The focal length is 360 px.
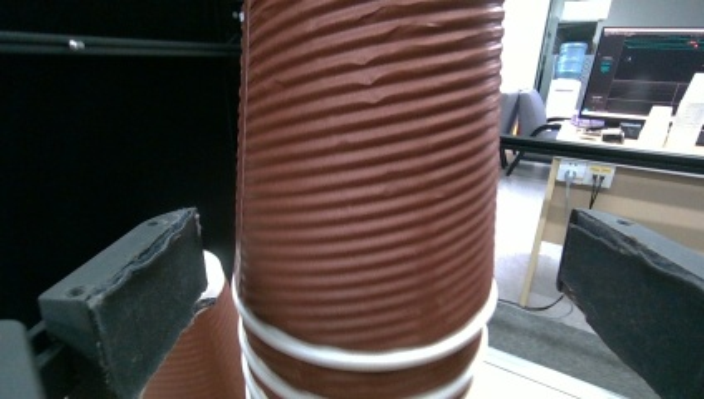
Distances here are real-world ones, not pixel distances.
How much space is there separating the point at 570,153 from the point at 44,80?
4.197ft

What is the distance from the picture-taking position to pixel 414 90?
7.6 centimetres

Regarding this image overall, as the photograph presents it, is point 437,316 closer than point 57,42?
Yes

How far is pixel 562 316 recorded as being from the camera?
151.2 centimetres

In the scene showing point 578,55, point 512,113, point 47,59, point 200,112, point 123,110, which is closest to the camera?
point 47,59

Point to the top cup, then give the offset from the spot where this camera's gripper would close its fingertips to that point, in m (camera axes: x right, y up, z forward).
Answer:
[366,167], offset (-0.006, 0.014, -0.033)

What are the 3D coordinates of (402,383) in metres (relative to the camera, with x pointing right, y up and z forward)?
(0.013, -0.047, 0.091)

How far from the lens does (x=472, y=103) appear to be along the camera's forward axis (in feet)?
0.271

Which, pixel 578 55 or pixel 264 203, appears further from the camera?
pixel 578 55

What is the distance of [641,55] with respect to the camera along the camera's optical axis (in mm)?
1456

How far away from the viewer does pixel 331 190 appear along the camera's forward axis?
0.081m

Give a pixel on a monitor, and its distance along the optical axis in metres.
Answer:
(656, 67), 1.433 metres

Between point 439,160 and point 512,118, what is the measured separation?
3.556 m

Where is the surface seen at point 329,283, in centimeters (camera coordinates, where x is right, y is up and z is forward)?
(-0.5, -2.0, 8.5)

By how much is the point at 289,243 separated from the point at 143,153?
3.516 feet

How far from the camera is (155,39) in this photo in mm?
970

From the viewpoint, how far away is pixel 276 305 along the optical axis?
3.67 inches

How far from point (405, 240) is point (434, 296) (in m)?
0.017

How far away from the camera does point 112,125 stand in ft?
2.975
